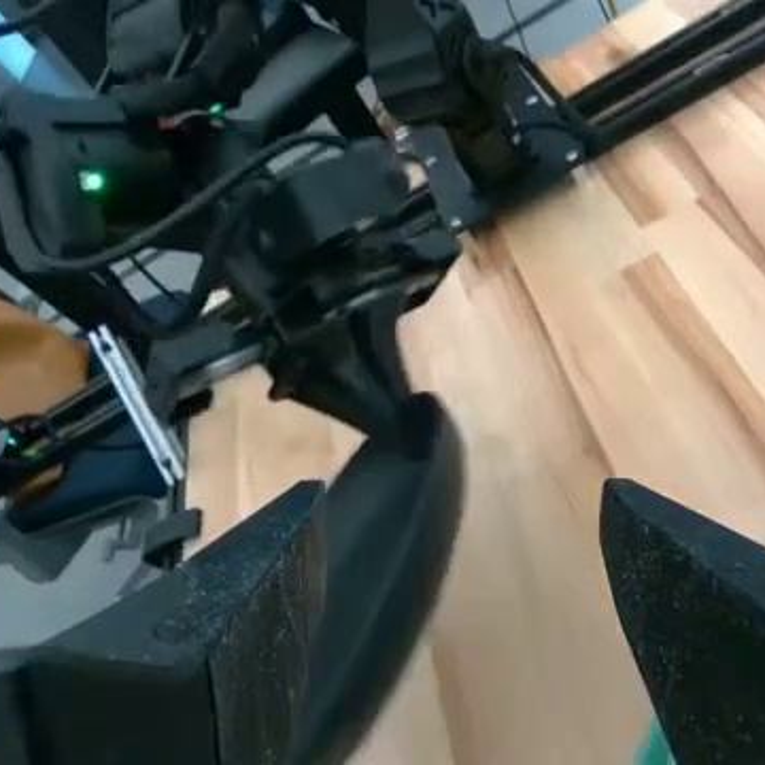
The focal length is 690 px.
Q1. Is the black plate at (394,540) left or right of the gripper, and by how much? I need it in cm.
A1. Left 1.6 cm.

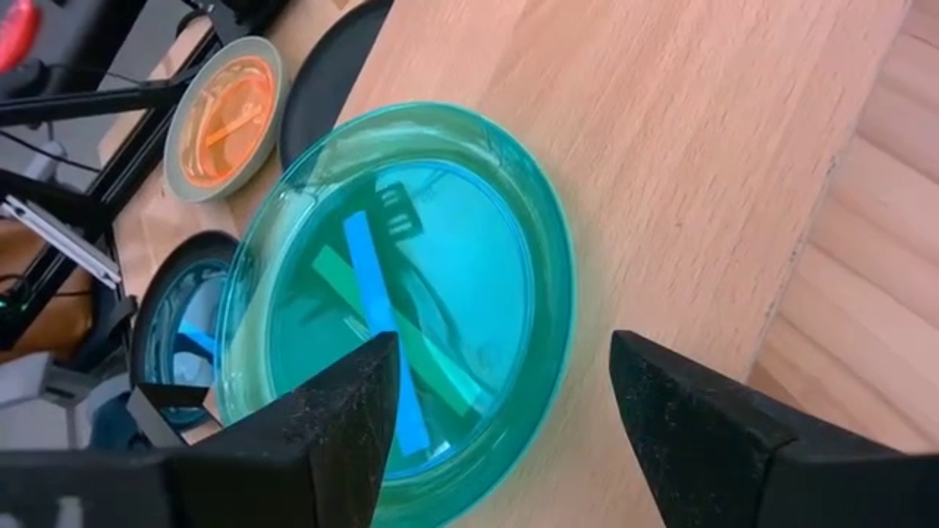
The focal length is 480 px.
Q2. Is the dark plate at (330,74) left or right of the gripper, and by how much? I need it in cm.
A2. Left 13.8 cm.

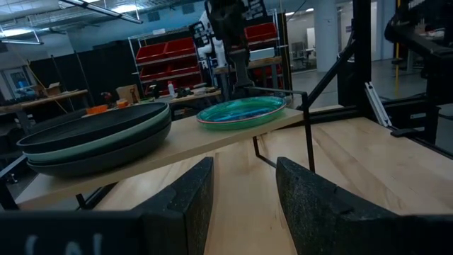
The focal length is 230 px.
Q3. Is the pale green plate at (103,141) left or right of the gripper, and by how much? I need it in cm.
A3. Left 14.9 cm.

